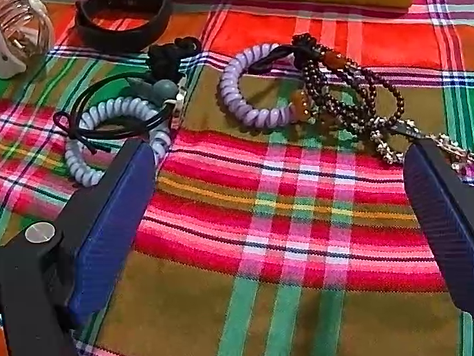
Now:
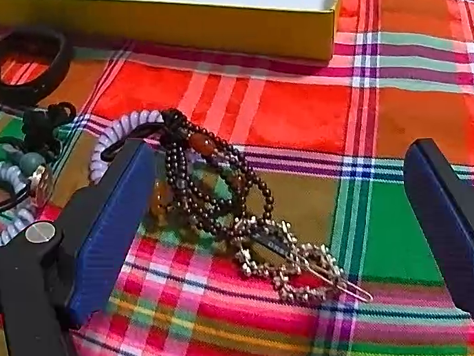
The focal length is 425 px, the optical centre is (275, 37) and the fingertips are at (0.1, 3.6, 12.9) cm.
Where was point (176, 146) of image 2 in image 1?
[312, 62]
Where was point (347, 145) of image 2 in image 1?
[442, 63]
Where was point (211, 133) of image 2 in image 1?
[338, 52]
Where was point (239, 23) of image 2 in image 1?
out of view
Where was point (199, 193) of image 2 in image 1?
[335, 101]
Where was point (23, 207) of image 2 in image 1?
[159, 131]
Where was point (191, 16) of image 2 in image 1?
out of view
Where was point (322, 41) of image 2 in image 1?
out of view
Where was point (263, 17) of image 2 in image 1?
out of view
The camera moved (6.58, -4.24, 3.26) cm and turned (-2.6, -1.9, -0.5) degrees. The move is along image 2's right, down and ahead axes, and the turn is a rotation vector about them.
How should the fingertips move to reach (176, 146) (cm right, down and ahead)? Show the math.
Same point in image 1: (312, 62)
Lens distortion: small
Corrected for the turn = (312, 62) rotated by (2.6, 1.9, 0.5) degrees = (326, 43)
Parallax in x = 326 - 176 = 150 px
Pixels from centre = 326 - 275 = 51 px
Depth = (focal length × move right - pixels from centre × move ahead) / parallax = (425 × 6.58 - 51 × 3.26) / 150 = (2796.5 - 166.26) / 150 = 2630.24 / 150 = 17.5 cm
Right of the camera ≈ -4.3 cm
Down from the camera ≈ 4.7 cm
Offset = (right, down, depth) - fingertips = (-4.3, 4.7, 17.5) - (0.1, 3.6, 12.9) = (-4.4, 1.1, 4.6) cm
Would the fingertips close on that exact spot? no
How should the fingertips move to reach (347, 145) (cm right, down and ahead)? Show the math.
Same point in image 1: (442, 63)
Lens distortion: too large to triangulate
Depth by eye ≈ 18.2 cm
Right of the camera ≈ 3.2 cm
Down from the camera ≈ 4.8 cm
Offset = (right, down, depth) - fingertips = (3.2, 4.8, 18.2) - (0.1, 3.6, 12.9) = (3.1, 1.2, 5.3) cm
Would the fingertips close on that exact spot? no
